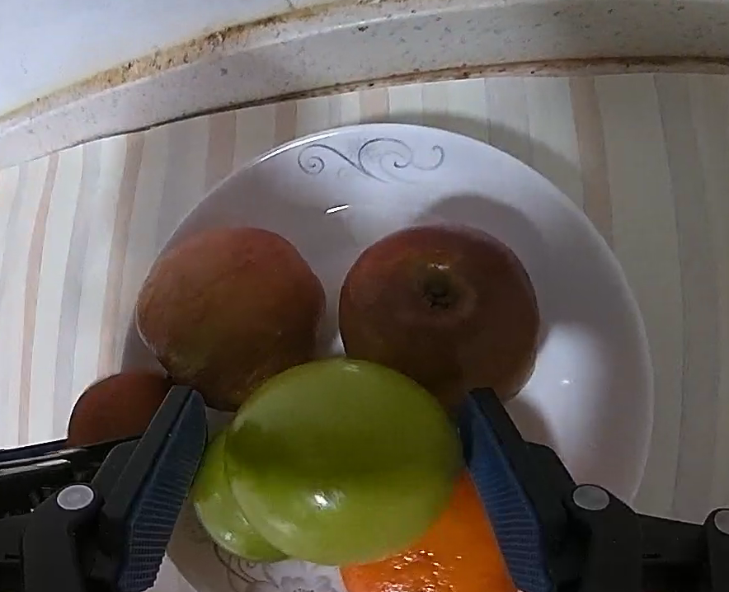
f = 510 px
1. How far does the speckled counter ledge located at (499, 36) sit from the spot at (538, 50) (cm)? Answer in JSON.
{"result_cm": 1.8}
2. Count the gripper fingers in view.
Two gripper fingers.
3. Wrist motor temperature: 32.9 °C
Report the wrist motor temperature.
The wrist motor temperature is 32.9 °C.
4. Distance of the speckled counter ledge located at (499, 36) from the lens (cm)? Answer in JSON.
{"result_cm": 17.6}
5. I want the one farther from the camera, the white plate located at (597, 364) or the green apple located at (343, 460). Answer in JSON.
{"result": "white plate"}
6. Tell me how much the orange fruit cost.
I can't tell the orange fruit's price from a photo.
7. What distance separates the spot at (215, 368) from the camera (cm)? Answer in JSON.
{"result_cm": 15.3}
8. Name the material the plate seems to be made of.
Glazed ceramic.
